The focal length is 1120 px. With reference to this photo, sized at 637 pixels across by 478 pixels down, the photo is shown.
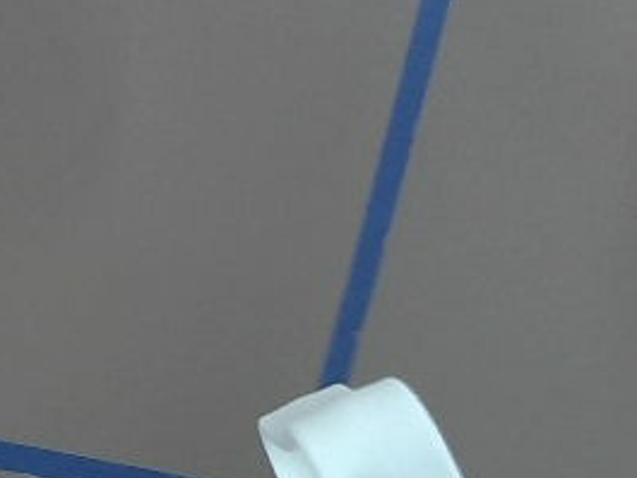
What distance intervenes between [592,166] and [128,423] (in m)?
0.183

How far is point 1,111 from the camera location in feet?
1.153

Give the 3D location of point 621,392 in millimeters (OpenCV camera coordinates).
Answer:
(108, 55, 415)

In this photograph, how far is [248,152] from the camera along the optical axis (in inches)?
14.65

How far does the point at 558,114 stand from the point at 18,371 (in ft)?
0.668

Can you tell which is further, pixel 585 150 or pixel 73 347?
pixel 585 150

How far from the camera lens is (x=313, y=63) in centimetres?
37.4

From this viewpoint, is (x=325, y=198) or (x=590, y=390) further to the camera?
(x=590, y=390)

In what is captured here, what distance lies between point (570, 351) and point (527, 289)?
2.8 cm

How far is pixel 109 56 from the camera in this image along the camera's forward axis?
1.173 feet

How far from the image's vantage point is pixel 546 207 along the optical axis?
39.9cm

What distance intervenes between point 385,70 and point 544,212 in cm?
7.5

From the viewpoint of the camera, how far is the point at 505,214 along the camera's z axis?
1.299 ft

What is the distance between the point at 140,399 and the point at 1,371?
1.87 inches

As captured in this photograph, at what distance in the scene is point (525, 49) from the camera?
39.0 cm

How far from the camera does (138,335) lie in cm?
37.1

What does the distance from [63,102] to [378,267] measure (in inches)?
4.74

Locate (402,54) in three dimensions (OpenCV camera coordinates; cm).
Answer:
(2.8, -6.2, 38.0)

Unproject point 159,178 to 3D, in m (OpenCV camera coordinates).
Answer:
(-0.052, -0.020, 0.366)

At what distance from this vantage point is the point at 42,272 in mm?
361
